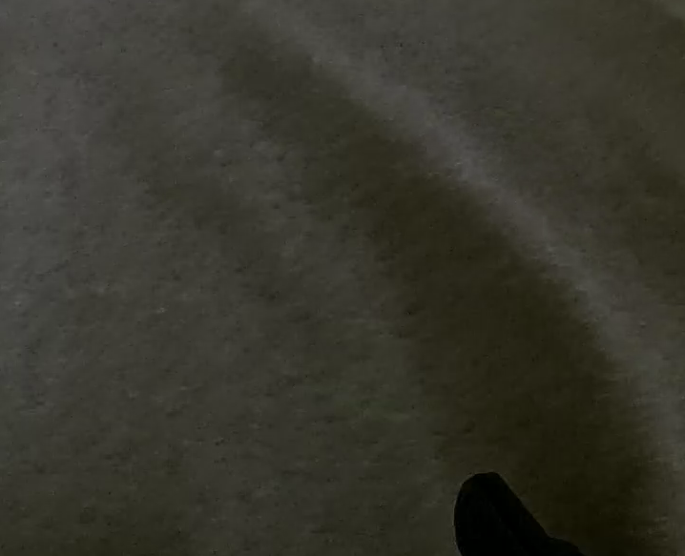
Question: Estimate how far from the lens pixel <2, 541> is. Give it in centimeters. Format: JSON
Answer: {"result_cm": 13.1}

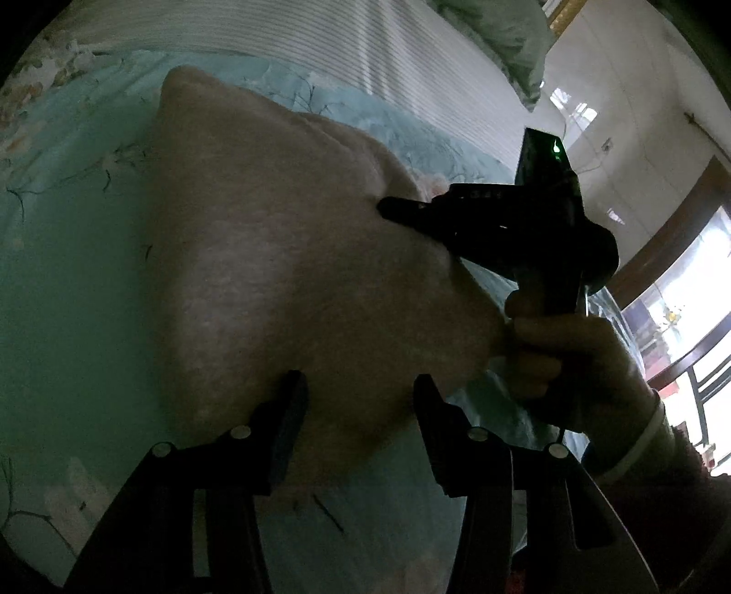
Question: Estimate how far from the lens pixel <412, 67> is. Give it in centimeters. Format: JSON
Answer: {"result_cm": 39.5}

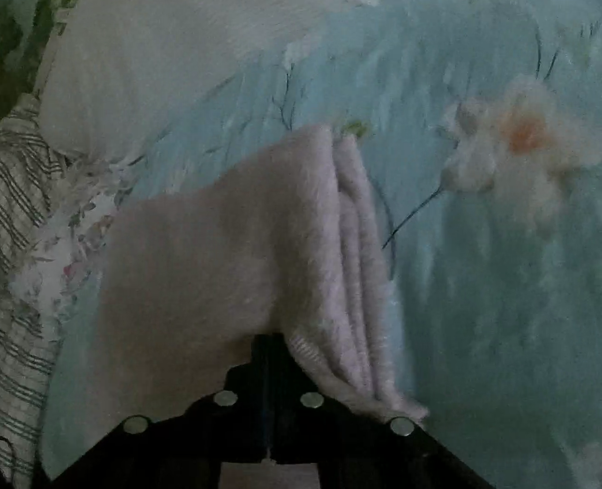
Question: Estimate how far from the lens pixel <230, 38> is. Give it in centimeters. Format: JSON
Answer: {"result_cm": 33.0}

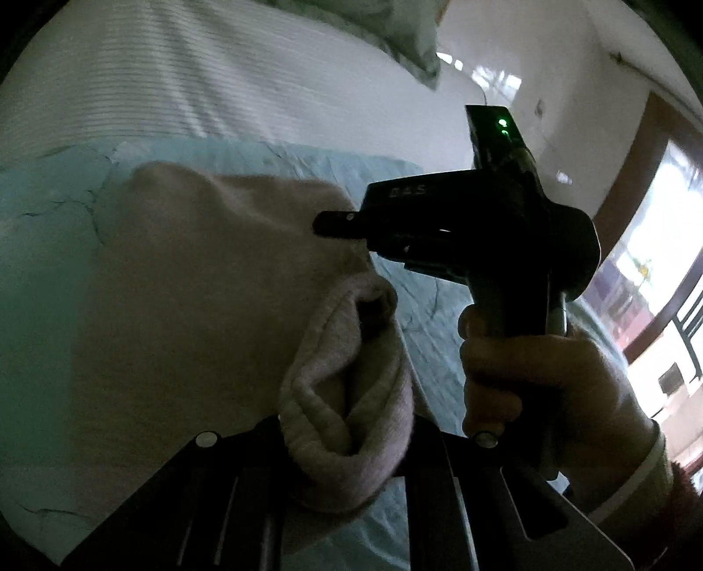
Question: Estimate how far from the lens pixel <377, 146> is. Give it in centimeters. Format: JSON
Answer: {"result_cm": 48.1}

